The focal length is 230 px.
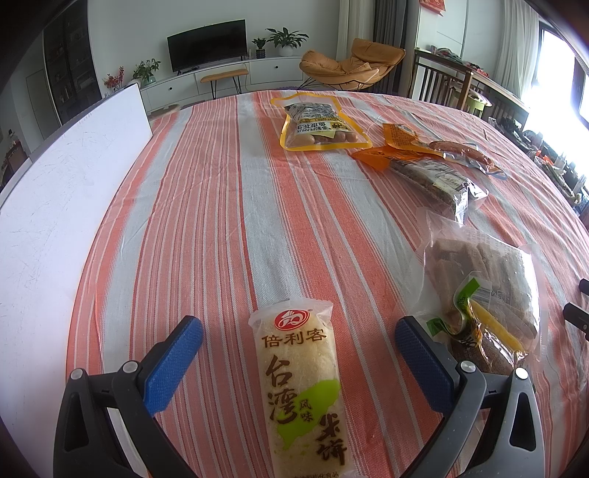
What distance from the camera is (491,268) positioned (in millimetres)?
103

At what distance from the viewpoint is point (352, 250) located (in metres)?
0.14

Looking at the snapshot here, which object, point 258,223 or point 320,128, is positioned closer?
point 258,223

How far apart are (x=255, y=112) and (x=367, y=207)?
0.23m

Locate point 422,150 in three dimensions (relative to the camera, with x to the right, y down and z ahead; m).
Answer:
(0.135, -0.110, 0.200)

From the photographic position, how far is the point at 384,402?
0.08 metres

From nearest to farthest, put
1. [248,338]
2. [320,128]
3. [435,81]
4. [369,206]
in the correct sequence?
[248,338] < [369,206] < [320,128] < [435,81]

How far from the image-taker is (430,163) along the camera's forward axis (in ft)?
0.60

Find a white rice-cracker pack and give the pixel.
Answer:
[300, 379]

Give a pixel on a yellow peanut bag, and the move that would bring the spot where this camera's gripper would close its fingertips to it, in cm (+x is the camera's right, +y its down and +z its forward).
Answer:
[317,125], offset (2.0, -16.2, 7.1)

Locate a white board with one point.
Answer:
[48, 206]

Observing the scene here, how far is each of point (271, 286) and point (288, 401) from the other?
0.204 feet

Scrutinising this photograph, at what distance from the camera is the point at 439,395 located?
2.23 inches

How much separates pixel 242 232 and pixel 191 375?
92 mm

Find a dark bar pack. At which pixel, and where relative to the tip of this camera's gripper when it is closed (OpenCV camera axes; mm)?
(434,180), offset (115, -94, 26)

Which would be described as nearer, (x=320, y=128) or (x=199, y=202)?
(x=199, y=202)

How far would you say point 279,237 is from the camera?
142mm

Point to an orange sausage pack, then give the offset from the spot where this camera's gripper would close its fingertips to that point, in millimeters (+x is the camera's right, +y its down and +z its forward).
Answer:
(438, 145), offset (165, -159, 75)

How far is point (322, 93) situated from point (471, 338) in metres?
0.42

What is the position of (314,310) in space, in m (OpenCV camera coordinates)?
(0.008, 0.026, 0.101)

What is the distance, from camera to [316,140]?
20.0cm

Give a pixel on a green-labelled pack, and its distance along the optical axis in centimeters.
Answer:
(475, 327), 8.3 centimeters

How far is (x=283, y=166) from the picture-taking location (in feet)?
0.62
